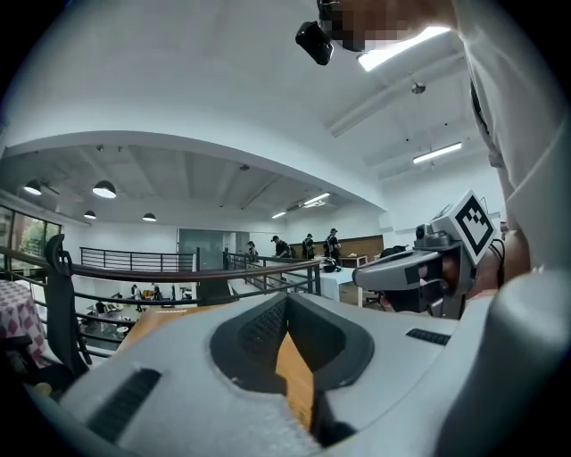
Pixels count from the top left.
How much more depth does point (360, 131) have than point (273, 120)?
roughly 0.84 metres
What is the true 3D distance from point (235, 185) to point (303, 107)?
roughly 3.49 metres
Let me know the depth of point (235, 185).
roughly 4.69 metres
What depth would a depth sensor at the camera report for point (303, 107)?
roughly 2.07 metres
Does point (211, 236) appear closer to the camera than point (302, 122) in this picture? (yes/no)
no
